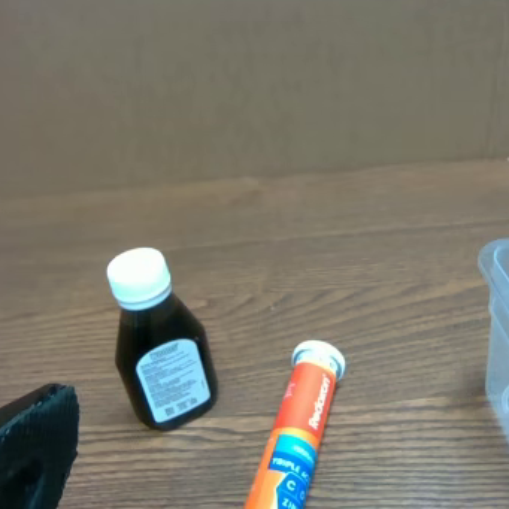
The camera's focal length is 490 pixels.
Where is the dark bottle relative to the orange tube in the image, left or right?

Left.

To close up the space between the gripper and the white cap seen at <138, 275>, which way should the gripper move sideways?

Left.

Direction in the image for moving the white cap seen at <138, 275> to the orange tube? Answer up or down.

Down.

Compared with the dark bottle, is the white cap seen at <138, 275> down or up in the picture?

Up.

